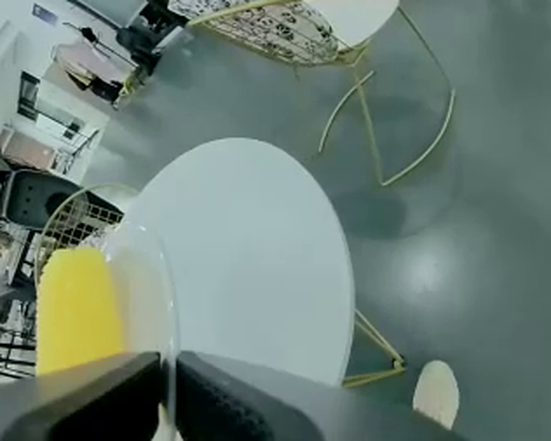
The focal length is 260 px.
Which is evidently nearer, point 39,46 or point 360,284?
point 360,284

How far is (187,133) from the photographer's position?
190.5 cm

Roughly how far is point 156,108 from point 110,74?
173.3 cm

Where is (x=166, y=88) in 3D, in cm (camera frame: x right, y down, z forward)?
(-114.8, -155.8, 266.8)

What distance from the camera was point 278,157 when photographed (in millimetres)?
306

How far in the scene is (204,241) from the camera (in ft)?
1.093

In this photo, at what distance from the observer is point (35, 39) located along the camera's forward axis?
104.49 inches

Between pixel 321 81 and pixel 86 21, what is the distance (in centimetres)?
387.8

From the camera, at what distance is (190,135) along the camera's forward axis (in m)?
1.847

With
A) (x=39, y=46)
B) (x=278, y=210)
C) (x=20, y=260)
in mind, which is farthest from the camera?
(x=39, y=46)

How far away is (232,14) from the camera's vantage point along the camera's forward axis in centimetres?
44.6

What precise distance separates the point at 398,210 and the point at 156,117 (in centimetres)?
251.9

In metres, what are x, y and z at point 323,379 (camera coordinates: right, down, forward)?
(0.043, 0.117, 0.190)

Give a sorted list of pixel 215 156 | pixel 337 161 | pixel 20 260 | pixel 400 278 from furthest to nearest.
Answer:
pixel 20 260, pixel 337 161, pixel 400 278, pixel 215 156

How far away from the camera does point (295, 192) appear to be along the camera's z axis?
27.6 cm

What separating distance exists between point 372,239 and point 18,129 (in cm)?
724.8

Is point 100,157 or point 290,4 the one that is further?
point 100,157

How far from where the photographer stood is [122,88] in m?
3.552

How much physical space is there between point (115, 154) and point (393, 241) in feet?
10.822

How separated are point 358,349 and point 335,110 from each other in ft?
3.029

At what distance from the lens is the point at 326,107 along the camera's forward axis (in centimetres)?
120.2

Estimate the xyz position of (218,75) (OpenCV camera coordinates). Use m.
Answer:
(-0.391, -1.183, 1.982)

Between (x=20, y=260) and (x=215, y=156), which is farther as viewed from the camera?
(x=20, y=260)
